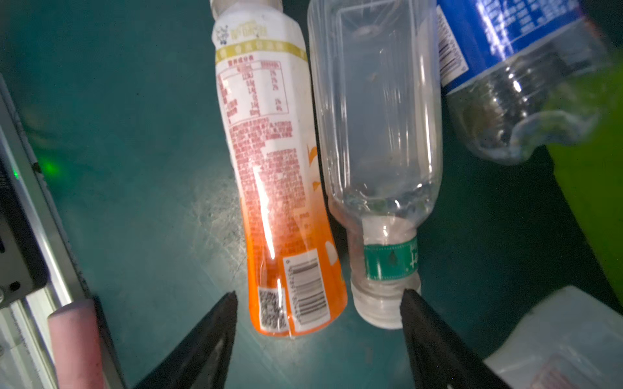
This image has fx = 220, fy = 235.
Prompt: What's the range from the camera to point <70, 40>? A rough figure will do.
Response: 18 cm

Prompt: What's the distance from my viewpoint to point <509, 68>? A rough figure will do.
Response: 10 cm

Prompt: Quick one: point <224, 319> nearer the lens than point <331, 138>? Yes or no?
Response: yes

